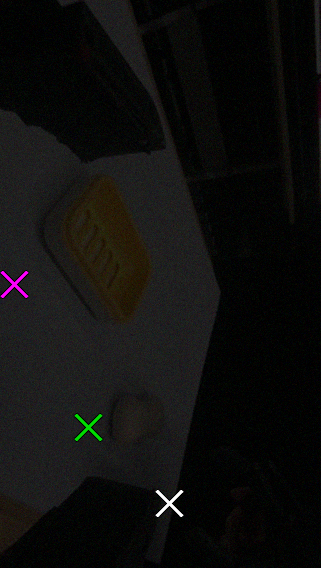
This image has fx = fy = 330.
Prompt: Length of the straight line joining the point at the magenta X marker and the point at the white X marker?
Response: 424 mm

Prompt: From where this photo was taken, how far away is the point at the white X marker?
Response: 489 mm

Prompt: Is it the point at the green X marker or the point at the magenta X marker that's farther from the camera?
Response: the point at the green X marker

